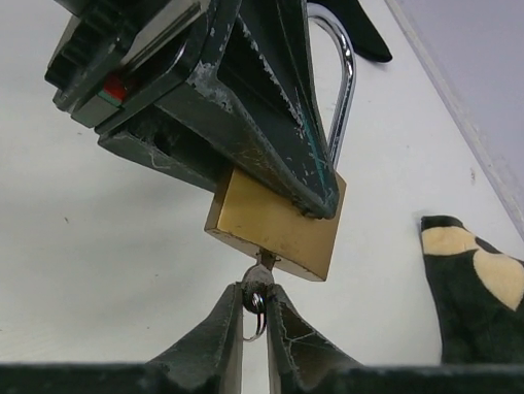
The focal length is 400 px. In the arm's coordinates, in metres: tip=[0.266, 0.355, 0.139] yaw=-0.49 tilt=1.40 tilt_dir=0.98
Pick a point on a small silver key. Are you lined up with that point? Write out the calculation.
Small silver key: pixel (258, 278)
Going straight down, the gripper lands at: (255, 291)
Gap right in the image ≈ -0.004 m
Gap up in the image ≈ 0.000 m
Image right, in the arm's axes = (cos(yaw), sin(yaw)) = (cos(-0.49), sin(-0.49)) = (0.882, -0.471)
Image up, in the arm's axes = (-sin(yaw), cos(yaw)) = (0.471, 0.882)
Move = gap right * image right + gap up * image up = -0.004 * (0.882, -0.471) + 0.000 * (0.471, 0.882) = (-0.004, 0.002) m
Goal = tip + move = (0.266, 0.355) + (-0.004, 0.002) = (0.262, 0.357) m
Distance to move = sqrt((-0.004)^2 + 0.002^2) = 0.004 m
Lined up (within 0.02 m)? 0.004 < 0.02, so yes
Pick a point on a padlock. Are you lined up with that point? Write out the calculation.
Padlock: pixel (277, 227)
Going straight down, the gripper lands at: (255, 291)
Gap right in the image ≈ -0.001 m
Gap up in the image ≈ 0.017 m
Image right, in the arm's axes = (cos(yaw), sin(yaw)) = (cos(-0.49), sin(-0.49)) = (0.882, -0.471)
Image up, in the arm's axes = (-sin(yaw), cos(yaw)) = (0.471, 0.882)
Move = gap right * image right + gap up * image up = -0.001 * (0.882, -0.471) + 0.017 * (0.471, 0.882) = (0.007, 0.015) m
Goal = tip + move = (0.266, 0.355) + (0.007, 0.015) = (0.273, 0.370) m
Distance to move = sqrt(0.007^2 + 0.015^2) = 0.017 m
Lined up (within 0.02 m)? 0.017 < 0.02, so yes
